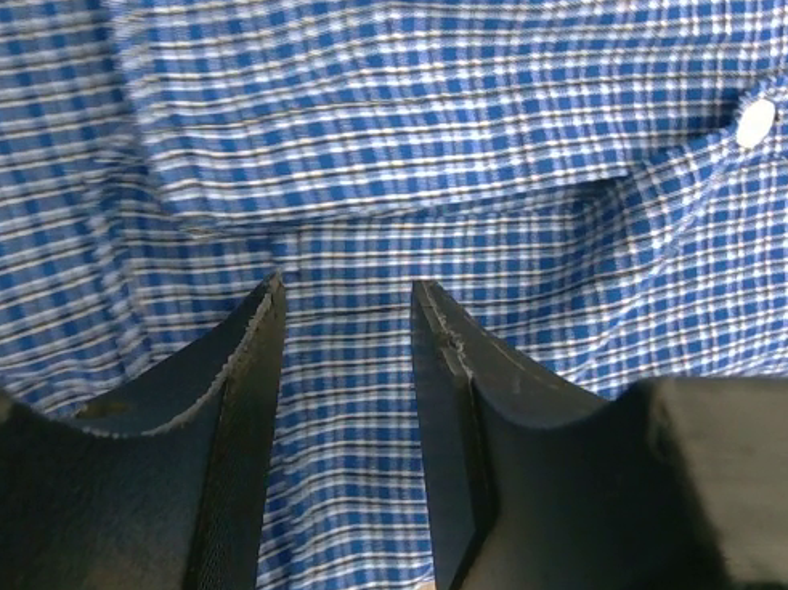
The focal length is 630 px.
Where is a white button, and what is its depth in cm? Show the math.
Pixel: (756, 122)
Endpoints: (743, 147), (767, 98)
Apparent size = √((767 − 743)² + (147 − 98)²) = 55 px
True size ≈ 1.3 cm
Distance = focal length × true size ÷ apparent size = 630 × 1.3 ÷ 55 = 14.9 cm
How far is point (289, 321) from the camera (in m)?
0.152
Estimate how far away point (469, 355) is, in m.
0.097
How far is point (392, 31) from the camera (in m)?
0.137
